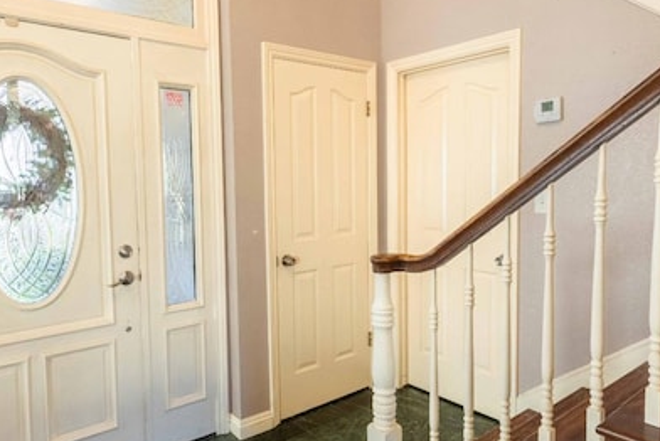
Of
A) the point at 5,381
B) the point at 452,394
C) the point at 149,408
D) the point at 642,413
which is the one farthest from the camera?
the point at 452,394

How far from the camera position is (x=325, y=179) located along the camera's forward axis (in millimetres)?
2796

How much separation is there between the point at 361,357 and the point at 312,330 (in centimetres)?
45

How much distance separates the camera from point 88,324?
2126mm

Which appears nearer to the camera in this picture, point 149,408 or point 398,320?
point 149,408

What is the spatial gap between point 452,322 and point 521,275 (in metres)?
0.56

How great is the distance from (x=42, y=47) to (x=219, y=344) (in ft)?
5.19

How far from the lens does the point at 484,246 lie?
2.64 meters

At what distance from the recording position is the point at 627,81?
2.07 metres

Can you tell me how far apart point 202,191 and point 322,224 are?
28.4 inches

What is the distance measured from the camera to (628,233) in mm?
2123

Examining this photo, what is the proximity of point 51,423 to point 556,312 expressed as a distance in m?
2.31

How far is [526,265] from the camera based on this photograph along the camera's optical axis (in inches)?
95.9

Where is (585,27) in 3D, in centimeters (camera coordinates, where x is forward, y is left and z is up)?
(216, -111, 85)

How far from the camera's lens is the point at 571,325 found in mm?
2319

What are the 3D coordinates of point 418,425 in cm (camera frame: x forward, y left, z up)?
(265, -47, -110)

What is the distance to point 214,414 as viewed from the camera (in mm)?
2537

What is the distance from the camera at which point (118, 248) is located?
219 centimetres

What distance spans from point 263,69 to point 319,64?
1.22 feet

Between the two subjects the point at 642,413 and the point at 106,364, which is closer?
the point at 642,413

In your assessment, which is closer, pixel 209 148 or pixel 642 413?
pixel 642 413

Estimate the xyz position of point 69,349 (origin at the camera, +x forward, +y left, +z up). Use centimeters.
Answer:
(209, 113, -56)

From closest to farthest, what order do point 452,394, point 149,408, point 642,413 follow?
point 642,413, point 149,408, point 452,394
